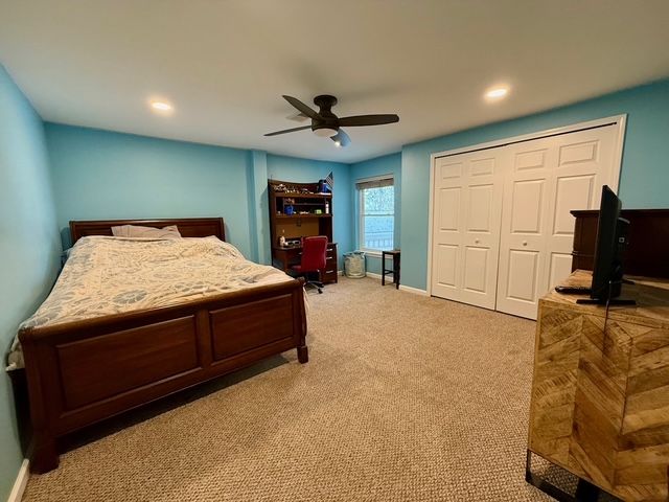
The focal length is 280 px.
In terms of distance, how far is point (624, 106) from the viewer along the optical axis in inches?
97.3

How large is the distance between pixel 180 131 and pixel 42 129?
1.31m

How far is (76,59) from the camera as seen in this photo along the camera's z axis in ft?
6.24

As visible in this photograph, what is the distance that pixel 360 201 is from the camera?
19.2 feet

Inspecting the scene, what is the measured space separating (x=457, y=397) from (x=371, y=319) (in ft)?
4.91

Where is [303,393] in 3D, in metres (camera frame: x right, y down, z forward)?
(-0.22, 1.03, 1.98)

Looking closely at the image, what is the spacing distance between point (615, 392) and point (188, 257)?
11.7 feet

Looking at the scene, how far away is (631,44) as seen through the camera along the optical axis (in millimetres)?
1791

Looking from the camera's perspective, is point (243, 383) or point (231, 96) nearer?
point (243, 383)

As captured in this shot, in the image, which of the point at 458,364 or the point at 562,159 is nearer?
the point at 458,364

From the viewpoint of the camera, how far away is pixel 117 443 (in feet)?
5.15

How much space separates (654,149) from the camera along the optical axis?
2355 millimetres

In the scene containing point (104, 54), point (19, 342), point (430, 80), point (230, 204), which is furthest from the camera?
point (230, 204)

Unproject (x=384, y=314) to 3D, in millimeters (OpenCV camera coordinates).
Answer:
(633, 806, 3510)

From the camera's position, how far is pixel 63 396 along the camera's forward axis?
4.75 ft

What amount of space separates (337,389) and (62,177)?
386 centimetres

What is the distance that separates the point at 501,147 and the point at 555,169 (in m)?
0.63

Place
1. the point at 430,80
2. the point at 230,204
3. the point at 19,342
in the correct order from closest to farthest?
the point at 19,342 → the point at 430,80 → the point at 230,204

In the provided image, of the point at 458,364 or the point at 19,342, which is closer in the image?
the point at 19,342

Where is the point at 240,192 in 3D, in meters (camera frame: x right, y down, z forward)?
(-1.52, -0.94, 4.48)

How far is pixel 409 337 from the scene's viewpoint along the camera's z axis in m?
2.85

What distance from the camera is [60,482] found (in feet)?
4.41

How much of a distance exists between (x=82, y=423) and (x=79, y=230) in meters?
2.69
